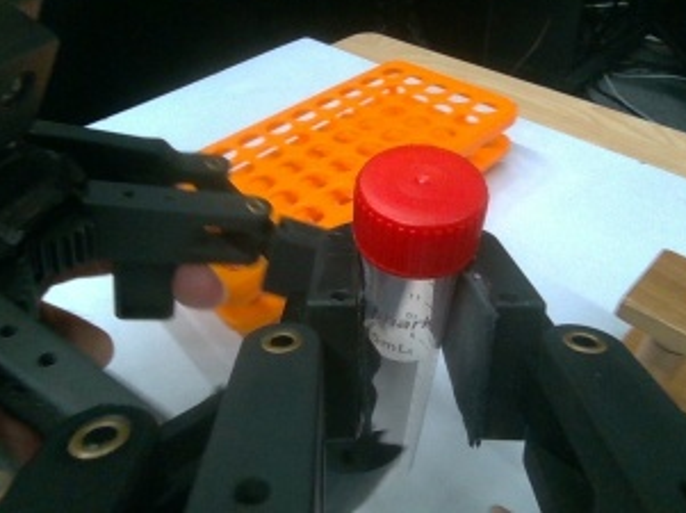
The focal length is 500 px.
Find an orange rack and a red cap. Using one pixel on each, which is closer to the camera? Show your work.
Orange rack: pixel (297, 156), depth ~ 31.1 cm
Red cap: pixel (420, 197), depth ~ 7.7 cm
Compare the depths: 7.7 < 31.1
Answer: red cap
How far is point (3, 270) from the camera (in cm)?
11.0
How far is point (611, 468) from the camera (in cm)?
5.0
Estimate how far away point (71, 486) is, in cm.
4.9
